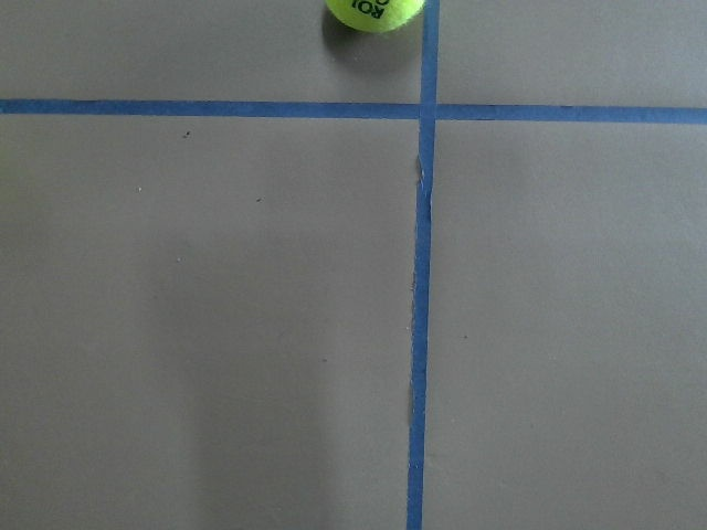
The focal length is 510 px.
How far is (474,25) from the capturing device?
33.1 cm

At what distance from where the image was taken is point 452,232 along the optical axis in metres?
0.336

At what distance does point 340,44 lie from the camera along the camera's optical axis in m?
0.336

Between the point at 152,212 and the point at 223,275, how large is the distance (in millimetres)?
64

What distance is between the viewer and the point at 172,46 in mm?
340

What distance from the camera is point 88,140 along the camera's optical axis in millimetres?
344

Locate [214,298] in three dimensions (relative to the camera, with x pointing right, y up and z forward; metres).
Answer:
(-0.094, -0.024, 0.344)

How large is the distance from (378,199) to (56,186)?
0.715 ft

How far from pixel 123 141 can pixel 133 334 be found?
130mm

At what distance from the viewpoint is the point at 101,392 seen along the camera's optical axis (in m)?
0.348

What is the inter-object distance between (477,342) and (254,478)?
176mm

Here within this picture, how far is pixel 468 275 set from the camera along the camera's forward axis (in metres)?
0.336

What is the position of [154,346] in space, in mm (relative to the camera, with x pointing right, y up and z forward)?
(-136, -56, 346)

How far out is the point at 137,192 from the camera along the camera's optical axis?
0.344 metres

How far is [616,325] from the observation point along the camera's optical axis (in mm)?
333

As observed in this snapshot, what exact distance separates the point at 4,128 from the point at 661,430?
483 millimetres

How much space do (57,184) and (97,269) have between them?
6.4 cm

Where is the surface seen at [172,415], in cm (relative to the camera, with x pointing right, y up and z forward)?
(-12.4, -10.4, 34.7)
